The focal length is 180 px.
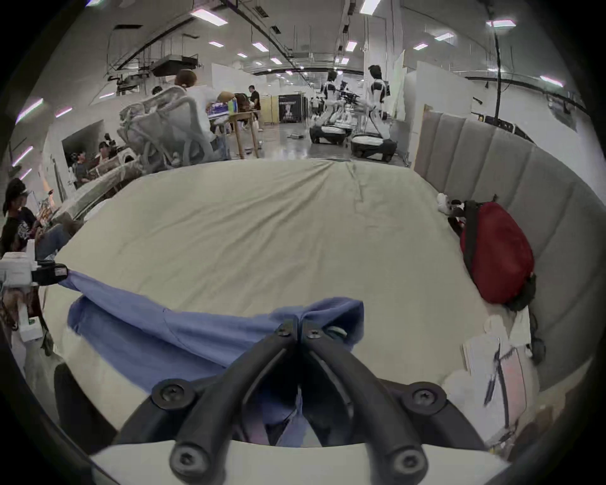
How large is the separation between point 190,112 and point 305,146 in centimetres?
264.6

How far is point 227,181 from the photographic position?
0.66 metres

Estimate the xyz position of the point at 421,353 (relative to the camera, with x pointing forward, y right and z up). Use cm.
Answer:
(20.1, 18.0, -16.9)

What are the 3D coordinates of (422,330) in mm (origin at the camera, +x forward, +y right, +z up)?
(229, 195, -143)

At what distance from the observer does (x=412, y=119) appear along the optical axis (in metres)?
1.97

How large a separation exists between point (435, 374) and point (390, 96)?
3.21 metres

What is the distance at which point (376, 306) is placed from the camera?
272mm

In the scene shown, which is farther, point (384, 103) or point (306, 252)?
point (384, 103)

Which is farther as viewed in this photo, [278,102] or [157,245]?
[278,102]

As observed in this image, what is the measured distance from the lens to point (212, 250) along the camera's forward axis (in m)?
0.37

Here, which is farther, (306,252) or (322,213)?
(322,213)

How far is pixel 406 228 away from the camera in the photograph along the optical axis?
1.397 feet

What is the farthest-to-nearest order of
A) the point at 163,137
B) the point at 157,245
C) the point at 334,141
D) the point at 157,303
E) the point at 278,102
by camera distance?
1. the point at 278,102
2. the point at 334,141
3. the point at 163,137
4. the point at 157,245
5. the point at 157,303

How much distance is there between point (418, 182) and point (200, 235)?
861mm

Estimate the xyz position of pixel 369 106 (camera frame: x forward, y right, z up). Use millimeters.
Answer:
(1967, 944, 1932)

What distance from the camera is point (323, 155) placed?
2.67 meters

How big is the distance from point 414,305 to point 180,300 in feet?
1.39

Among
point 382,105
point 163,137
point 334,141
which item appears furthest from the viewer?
point 334,141

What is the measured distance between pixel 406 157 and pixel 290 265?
3011 millimetres

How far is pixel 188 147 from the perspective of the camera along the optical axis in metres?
1.00

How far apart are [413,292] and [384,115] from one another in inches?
113.24

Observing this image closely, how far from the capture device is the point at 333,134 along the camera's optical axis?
3.00m

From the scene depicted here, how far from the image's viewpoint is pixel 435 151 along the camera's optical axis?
0.58m
